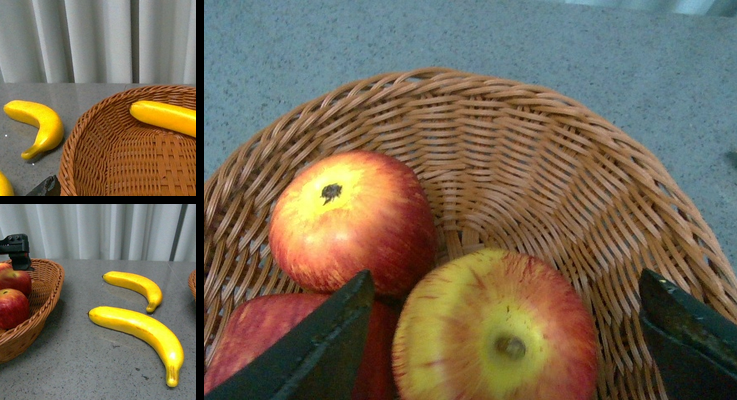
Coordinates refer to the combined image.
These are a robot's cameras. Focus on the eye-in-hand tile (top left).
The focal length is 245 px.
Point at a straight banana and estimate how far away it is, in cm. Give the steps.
Position in the image: (186, 123)
Endpoints: (183, 133), (192, 109)
Apparent span = √((192 - 183)² + (133 - 109)²) = 26 px
Physical span ≈ 4.0 cm
Depth = focal length × physical span / apparent span = 245 × 4.0 / 26 = 37.7 cm
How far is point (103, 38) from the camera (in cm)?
62.3
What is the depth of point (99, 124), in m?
0.36
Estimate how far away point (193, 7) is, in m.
0.55
